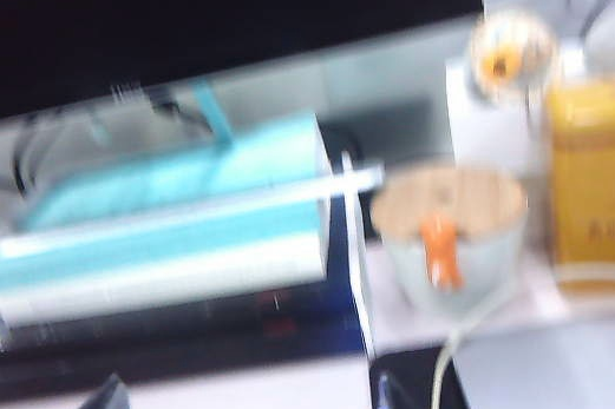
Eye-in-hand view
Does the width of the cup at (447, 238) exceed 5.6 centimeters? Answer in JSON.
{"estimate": true}

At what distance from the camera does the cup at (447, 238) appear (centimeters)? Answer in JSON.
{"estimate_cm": 32.8}

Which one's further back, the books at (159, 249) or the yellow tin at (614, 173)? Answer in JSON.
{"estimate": "books"}

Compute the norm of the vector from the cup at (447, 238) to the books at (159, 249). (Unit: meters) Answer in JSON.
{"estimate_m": 0.205}

